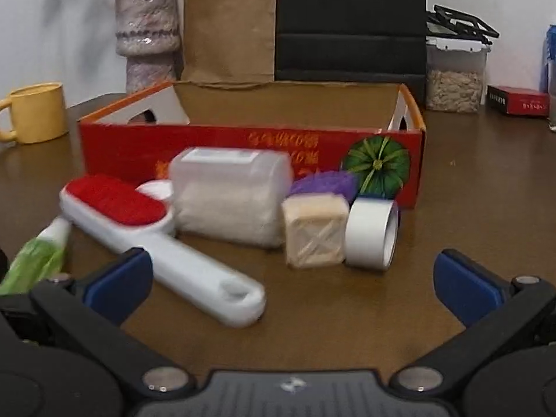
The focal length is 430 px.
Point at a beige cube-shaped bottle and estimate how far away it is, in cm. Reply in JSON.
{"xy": [314, 230], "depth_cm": 28.2}
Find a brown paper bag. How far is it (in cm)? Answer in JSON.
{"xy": [230, 21], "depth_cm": 77.6}
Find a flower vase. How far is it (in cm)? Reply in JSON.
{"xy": [145, 32], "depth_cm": 77.0}
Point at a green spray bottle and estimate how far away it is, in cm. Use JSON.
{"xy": [32, 259], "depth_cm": 23.4}
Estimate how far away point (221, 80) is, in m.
0.797
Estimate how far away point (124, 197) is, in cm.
32.6
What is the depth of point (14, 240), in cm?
31.0
